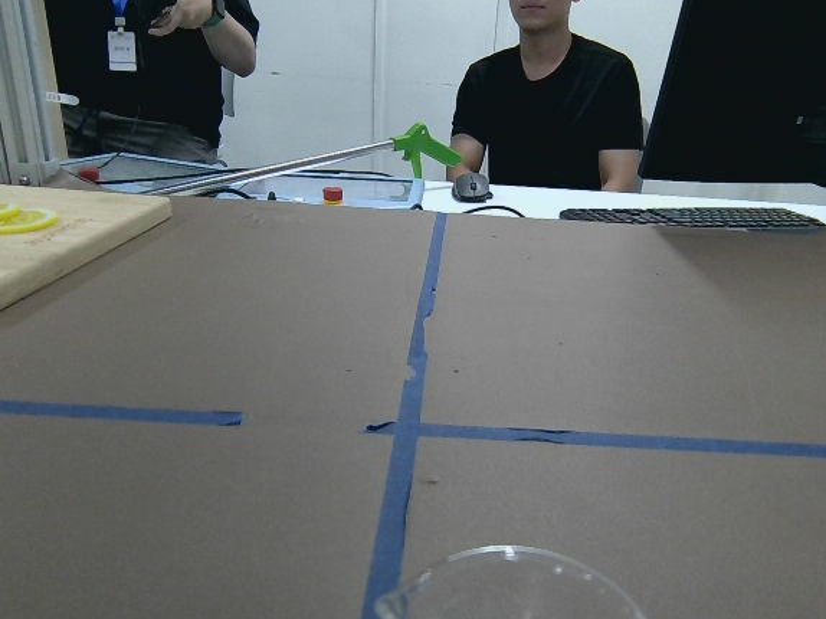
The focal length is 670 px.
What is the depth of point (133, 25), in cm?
147.2
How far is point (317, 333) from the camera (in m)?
0.38
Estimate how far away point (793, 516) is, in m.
0.26
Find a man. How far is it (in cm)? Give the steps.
Pixel: (551, 102)
Edge pixels: (463, 81), (638, 91)
Apparent span = √((638 - 463)² + (91 - 81)²) = 175 px
Actual span ≈ 43.4 cm
Depth = focal length · actual span / apparent span = 670 · 43.4 / 175 = 166.2 cm
